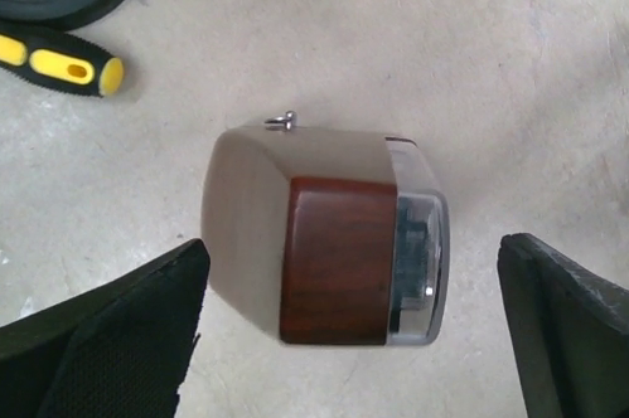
Suppose a haze effect is added that grows stronger toward the top of the picture; which of the brown wooden metronome at [324, 199] or the yellow-handled screwdriver at [49, 57] looks hazier?

The yellow-handled screwdriver.

Suppose the image is mirrored top-to-bottom; is the yellow-handled screwdriver at [49, 57] then positioned lower in it than the brown wooden metronome at [324, 199]?

Yes.

In standard image pixel coordinates, would the check x(the brown wooden metronome at [324, 199]) > x(the yellow-handled screwdriver at [49, 57]) pass?

Yes.

Which side of the yellow-handled screwdriver at [49, 57] do I put my fingers on to slide it closer to the gripper, right or left, in the camera view?

Left.

To stretch a string straight from the camera to one object, which needs the shorter string, the brown wooden metronome at [324, 199] or the yellow-handled screwdriver at [49, 57]?

The brown wooden metronome.

